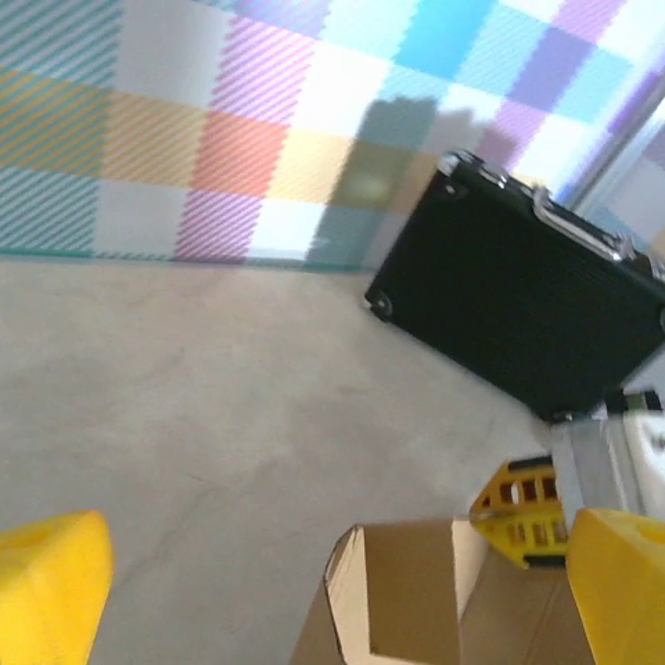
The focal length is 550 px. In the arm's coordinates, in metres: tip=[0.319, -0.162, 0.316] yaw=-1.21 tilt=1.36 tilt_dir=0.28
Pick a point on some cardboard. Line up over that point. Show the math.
Cardboard: pixel (412, 592)
Where the gripper would land: below the picture
Gap right in the picture ≈ 0.086 m
Gap up in the picture ≈ 0.061 m
Picture right, in the arm's axes = (cos(yaw), sin(yaw)) = (cos(-1.21), sin(-1.21)) = (0.353, -0.936)
Picture up, in the arm's axes = (-sin(yaw), cos(yaw)) = (0.936, 0.353)
Move = gap right × picture right + gap up × picture up = 0.086 × (0.353, -0.936) + 0.061 × (0.936, 0.353) = (0.087, -0.059) m
Target = tip + move = (0.319, -0.162) + (0.087, -0.059) = (0.406, -0.221) m
Distance to move = √(0.087² + (-0.059)²) = 0.105 m
Already lined up (within 0.02 m)? 0.105 ≥ 0.02, so no
